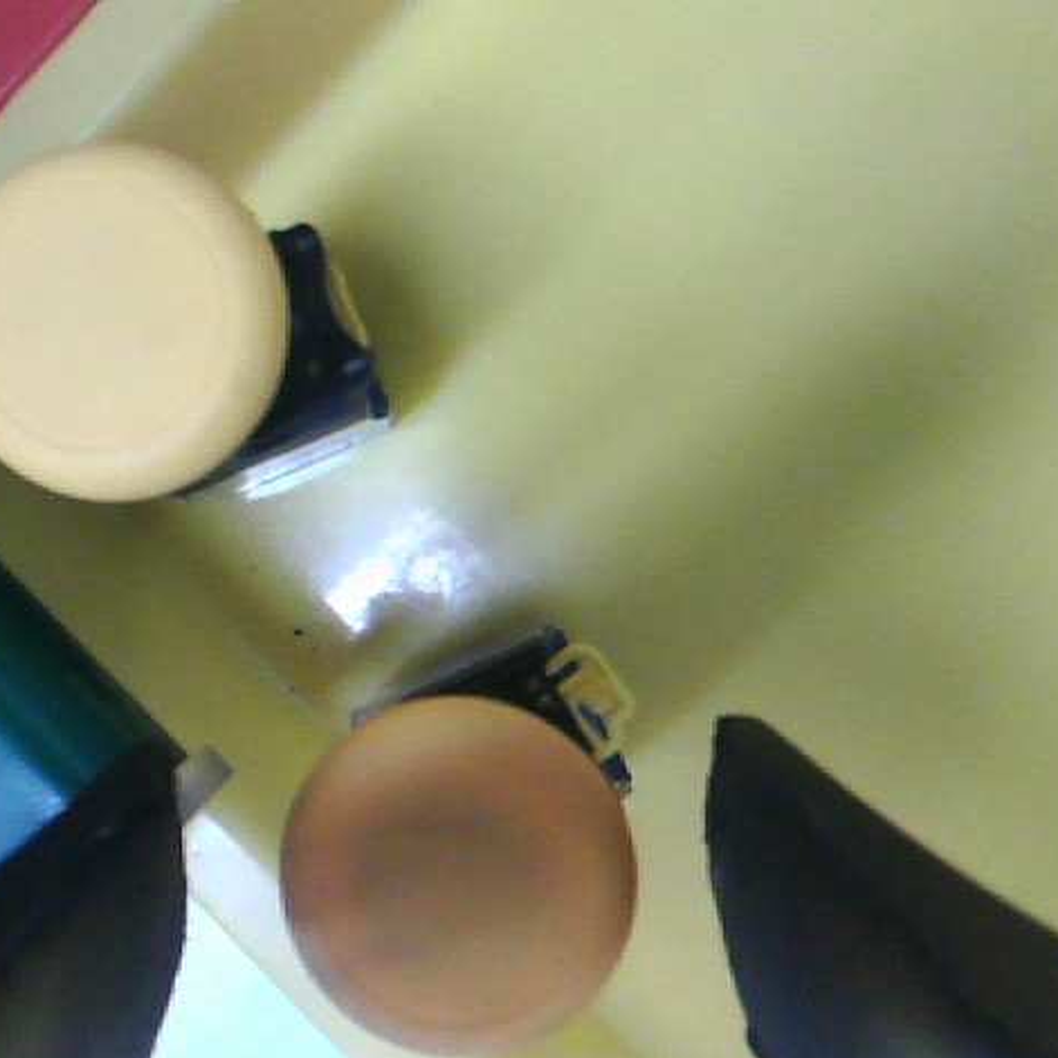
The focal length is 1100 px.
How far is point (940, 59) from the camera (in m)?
0.184
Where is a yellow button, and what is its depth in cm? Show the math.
Pixel: (459, 872)
Edge pixels: (407, 694), (553, 1030)
Size in pixels = √((553 − 407)² + (1030 − 694)²) = 366 px
Actual size ≈ 3.6 cm
Distance = focal length × actual size ÷ size in pixels = 1100 × 3.6 ÷ 366 = 10.8 cm
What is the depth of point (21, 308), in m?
0.120
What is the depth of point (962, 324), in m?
0.184
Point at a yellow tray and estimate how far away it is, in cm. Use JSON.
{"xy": [798, 338], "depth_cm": 18.7}
